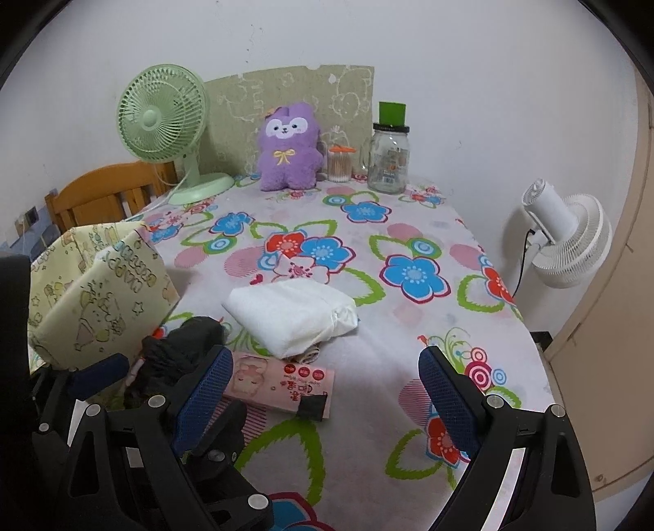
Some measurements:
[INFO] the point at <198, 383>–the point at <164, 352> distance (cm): 10.2
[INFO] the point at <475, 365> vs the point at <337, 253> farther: point at <337, 253>
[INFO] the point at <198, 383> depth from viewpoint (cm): 8.0
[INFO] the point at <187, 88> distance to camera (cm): 30.8
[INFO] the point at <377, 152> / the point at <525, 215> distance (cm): 53.8
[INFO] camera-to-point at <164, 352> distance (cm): 15.2
